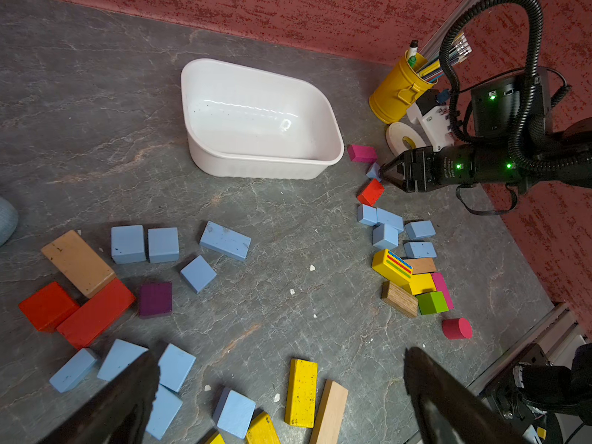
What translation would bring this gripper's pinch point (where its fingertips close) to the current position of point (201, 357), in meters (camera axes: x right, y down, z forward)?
(-0.098, 0.089, 0.173)

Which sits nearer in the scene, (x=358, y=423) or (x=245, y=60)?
(x=358, y=423)

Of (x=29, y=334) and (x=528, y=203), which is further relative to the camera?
(x=528, y=203)

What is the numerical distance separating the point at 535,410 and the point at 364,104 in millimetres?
629

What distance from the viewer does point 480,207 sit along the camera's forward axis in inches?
25.91

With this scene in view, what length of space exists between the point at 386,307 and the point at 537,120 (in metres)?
0.293

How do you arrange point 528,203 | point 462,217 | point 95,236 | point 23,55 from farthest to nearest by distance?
1. point 528,203
2. point 462,217
3. point 23,55
4. point 95,236

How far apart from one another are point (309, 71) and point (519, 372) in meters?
0.668

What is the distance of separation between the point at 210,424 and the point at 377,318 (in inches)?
10.18

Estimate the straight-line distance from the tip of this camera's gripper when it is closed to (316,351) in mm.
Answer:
258

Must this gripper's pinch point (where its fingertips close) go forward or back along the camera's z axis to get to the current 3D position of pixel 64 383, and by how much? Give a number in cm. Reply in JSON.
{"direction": "forward", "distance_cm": 9.6}

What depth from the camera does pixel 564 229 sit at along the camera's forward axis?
62.1 centimetres

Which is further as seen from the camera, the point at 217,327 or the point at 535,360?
the point at 535,360

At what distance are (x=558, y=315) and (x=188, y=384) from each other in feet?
2.579

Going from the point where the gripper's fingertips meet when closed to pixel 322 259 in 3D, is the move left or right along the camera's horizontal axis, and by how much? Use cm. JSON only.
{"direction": "right", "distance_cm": 4.6}

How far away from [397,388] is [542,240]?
581 mm

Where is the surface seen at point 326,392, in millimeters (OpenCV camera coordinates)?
(36, 192, 304)

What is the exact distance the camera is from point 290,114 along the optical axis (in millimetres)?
472

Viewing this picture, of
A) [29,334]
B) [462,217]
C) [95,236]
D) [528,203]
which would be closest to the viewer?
[29,334]

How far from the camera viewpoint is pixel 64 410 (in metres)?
0.206

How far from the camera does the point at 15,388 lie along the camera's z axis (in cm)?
19.8

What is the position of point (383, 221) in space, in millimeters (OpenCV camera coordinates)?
(156, -1, 459)

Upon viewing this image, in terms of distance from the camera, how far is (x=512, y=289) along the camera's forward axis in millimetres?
574

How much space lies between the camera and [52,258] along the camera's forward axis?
21.9cm

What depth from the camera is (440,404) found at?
0.078 meters

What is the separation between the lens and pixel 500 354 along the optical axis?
47.7 centimetres

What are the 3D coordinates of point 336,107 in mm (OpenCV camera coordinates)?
(89, -238, 559)
